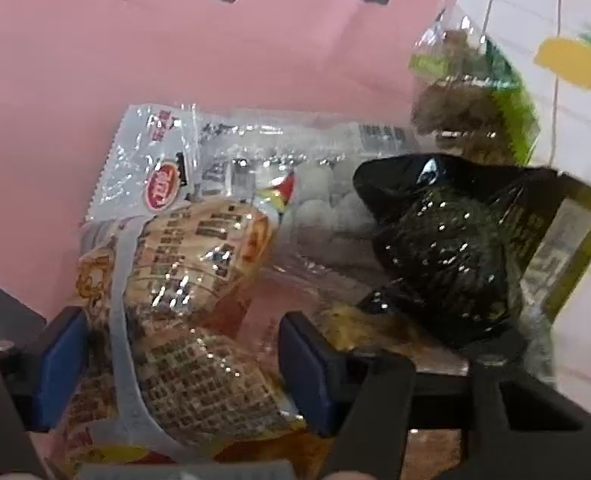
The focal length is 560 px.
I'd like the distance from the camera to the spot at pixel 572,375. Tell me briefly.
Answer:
Maybe 19.8 centimetres.
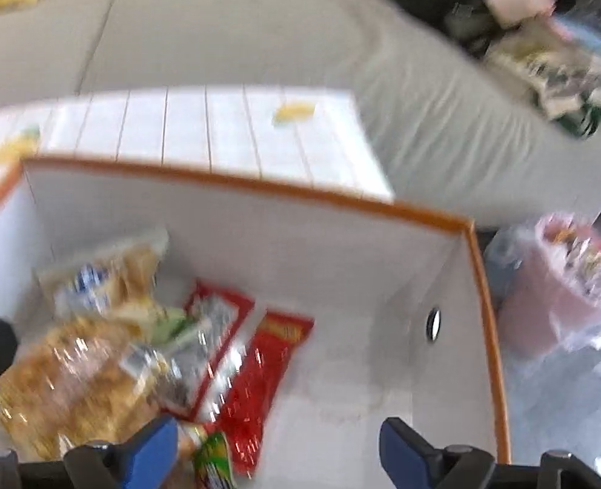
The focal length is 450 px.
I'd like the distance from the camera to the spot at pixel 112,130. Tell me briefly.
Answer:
Maybe 48.0 centimetres.
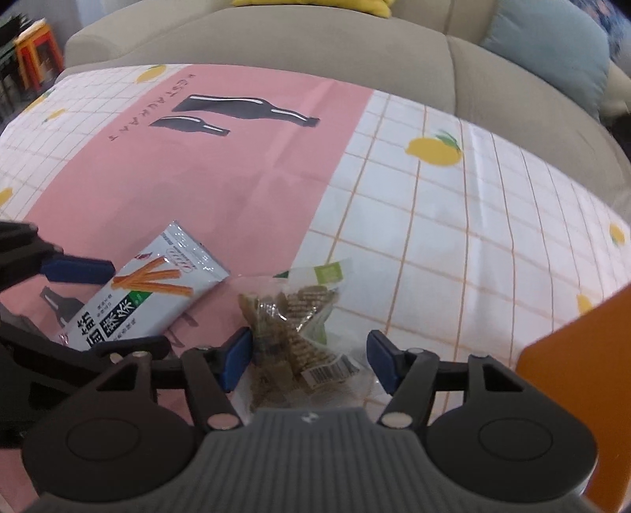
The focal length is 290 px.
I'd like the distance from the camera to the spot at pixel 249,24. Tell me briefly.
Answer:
Maybe 47.1 centimetres.
